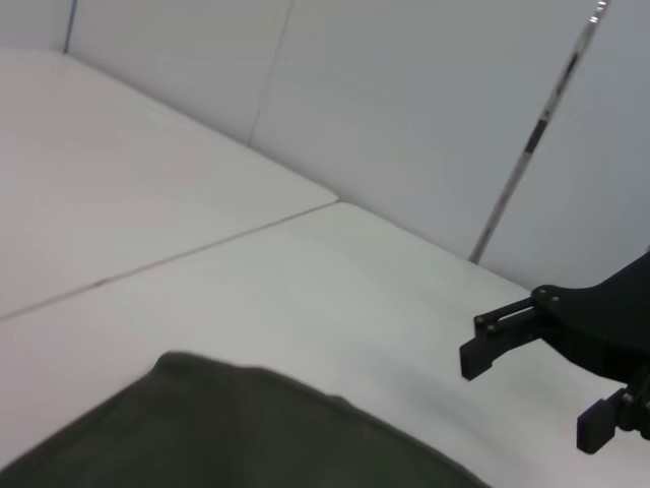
What distance separates the surface at column 89, row 191 from the camera? Answer in a sentence.
In camera coordinates, the surface at column 89, row 191 has a depth of 0.627 m.

So is the surface at column 175, row 370 further from the camera than 0.87 m, would you say?
Nope.

Under 1.7 m from the camera, the surface at column 546, row 278?
Yep.

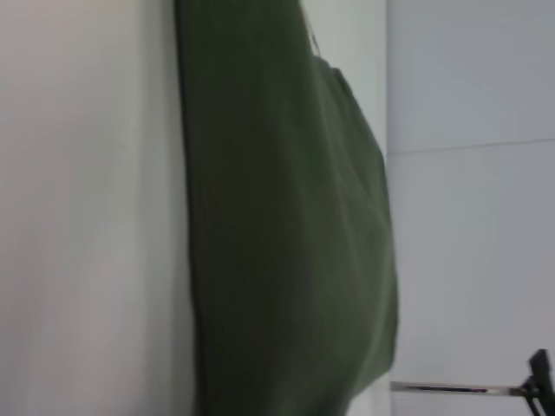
What distance separates the surface at column 316, row 334 from the camera? Answer in a sentence.
In camera coordinates, the surface at column 316, row 334 has a depth of 0.185 m.

So is the surface at column 279, row 174 further from the camera than 0.27 m, would you say?
Nope.

Under 0.4 m from the camera, the surface at column 174, row 108?
Yep.

